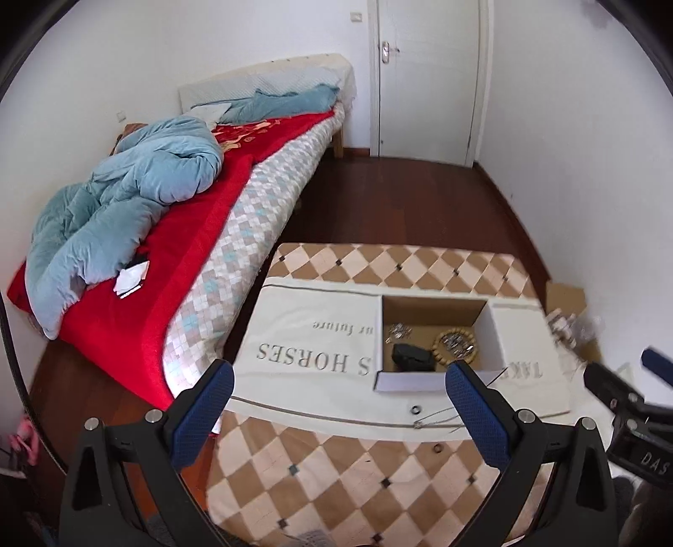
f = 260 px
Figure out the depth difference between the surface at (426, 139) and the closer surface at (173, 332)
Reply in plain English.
From the viewpoint, the surface at (426, 139) is farther than the surface at (173, 332) by approximately 148 cm.

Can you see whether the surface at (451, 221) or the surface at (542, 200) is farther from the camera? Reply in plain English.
Given the surface at (451, 221) and the surface at (542, 200), the farther one from the lens is the surface at (451, 221).

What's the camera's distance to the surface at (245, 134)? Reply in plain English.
The z-distance from the camera to the surface at (245, 134) is 124 cm.

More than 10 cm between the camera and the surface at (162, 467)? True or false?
false

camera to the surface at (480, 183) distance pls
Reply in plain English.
From the lens, the surface at (480, 183) is about 175 cm away.

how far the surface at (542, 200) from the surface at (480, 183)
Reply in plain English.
The real-world distance between the surface at (542, 200) and the surface at (480, 183) is approximately 84 cm.

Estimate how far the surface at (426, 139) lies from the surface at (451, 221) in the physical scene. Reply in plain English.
From the surface at (451, 221) to the surface at (426, 139) it is 100 cm.

